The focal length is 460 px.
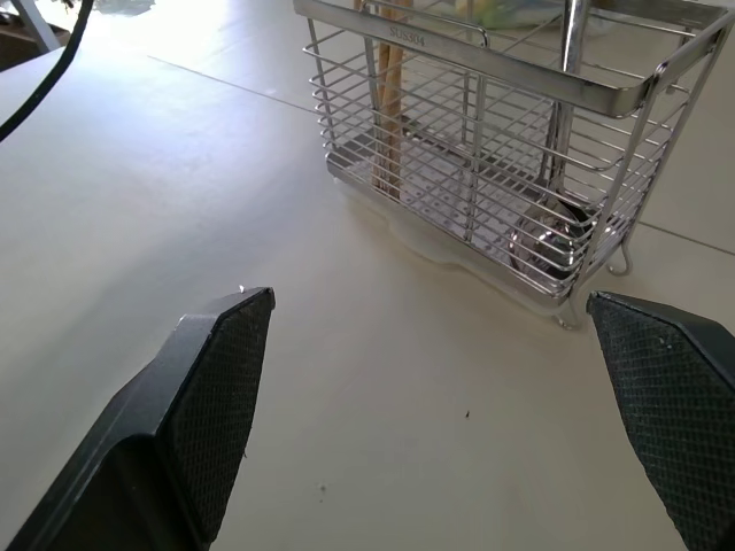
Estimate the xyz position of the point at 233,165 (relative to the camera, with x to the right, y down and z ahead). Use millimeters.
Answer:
(-114, -97, 399)

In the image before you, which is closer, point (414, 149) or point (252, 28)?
point (414, 149)

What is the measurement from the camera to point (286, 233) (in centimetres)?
33.2

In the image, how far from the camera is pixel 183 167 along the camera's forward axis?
40.7 cm

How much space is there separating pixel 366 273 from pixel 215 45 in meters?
0.477

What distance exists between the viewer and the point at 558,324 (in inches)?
9.89

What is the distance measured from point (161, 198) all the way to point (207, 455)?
35.5cm

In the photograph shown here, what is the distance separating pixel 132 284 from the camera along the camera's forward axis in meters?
0.313

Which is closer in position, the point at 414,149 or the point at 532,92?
the point at 532,92

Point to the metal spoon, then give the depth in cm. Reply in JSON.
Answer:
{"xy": [547, 242], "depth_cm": 26.5}

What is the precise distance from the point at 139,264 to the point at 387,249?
0.180 meters

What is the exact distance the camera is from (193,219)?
1.161 ft

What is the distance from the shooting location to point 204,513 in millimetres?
66

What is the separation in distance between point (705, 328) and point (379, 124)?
0.260 m

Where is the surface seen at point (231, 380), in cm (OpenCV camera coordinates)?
(-2.2, 1.8, 7.7)

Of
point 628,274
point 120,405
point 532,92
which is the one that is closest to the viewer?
point 120,405

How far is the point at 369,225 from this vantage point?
327mm

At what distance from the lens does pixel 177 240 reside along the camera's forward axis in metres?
0.338
